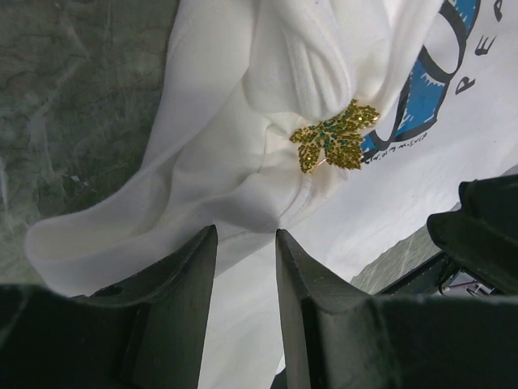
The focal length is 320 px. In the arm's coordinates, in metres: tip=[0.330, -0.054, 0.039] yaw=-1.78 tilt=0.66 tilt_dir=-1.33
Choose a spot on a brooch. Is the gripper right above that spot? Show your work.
Brooch: at (335, 135)
Going straight down, the gripper lands at: (231, 220)
Gap right in the image ≈ 0.053 m
Gap up in the image ≈ 0.037 m
Image right, in the arm's axes = (cos(yaw), sin(yaw)) = (cos(-1.78), sin(-1.78)) = (-0.208, -0.978)
Image up, in the arm's axes = (-sin(yaw), cos(yaw)) = (0.978, -0.208)
Move = gap right × image right + gap up × image up = 0.053 × (-0.208, -0.978) + 0.037 × (0.978, -0.208) = (0.025, -0.060) m
Target = tip + move = (0.330, -0.054) + (0.025, -0.060) = (0.355, -0.114) m
Length of the move = √(0.025² + (-0.060)²) = 0.065 m
Lined up (within 0.02 m)? 0.065 ≥ 0.02, so no
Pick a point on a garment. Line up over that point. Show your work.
Garment: at (227, 162)
Going straight down, the gripper lands at: (231, 220)
Gap right in the image ≈ 0.005 m
Gap up in the image ≈ 0.027 m
Image right, in the arm's axes = (cos(yaw), sin(yaw)) = (cos(-1.78), sin(-1.78)) = (-0.208, -0.978)
Image up, in the arm's axes = (-sin(yaw), cos(yaw)) = (0.978, -0.208)
Move = gap right × image right + gap up × image up = 0.005 × (-0.208, -0.978) + 0.027 × (0.978, -0.208) = (0.025, -0.011) m
Target = tip + move = (0.330, -0.054) + (0.025, -0.011) = (0.355, -0.065) m
Length of the move = √(0.025² + (-0.011)²) = 0.027 m
Lined up to begin with (within 0.02 m)? 0.027 ≥ 0.02, so no
